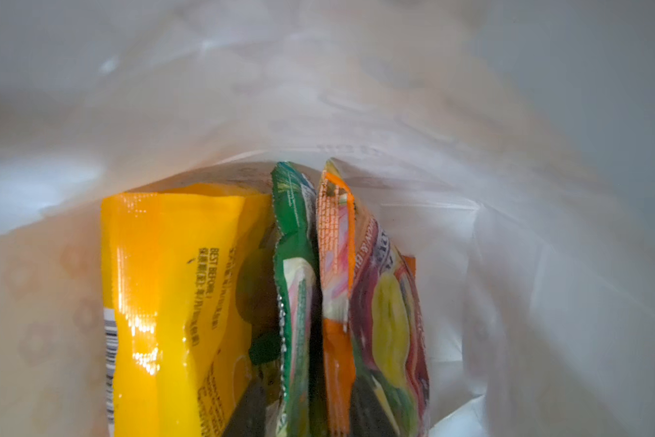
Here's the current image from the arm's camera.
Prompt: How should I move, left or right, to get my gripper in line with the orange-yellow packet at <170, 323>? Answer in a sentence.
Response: Pretty sure it's left.

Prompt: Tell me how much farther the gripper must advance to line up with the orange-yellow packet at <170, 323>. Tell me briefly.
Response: Looks like 3.1 centimeters.

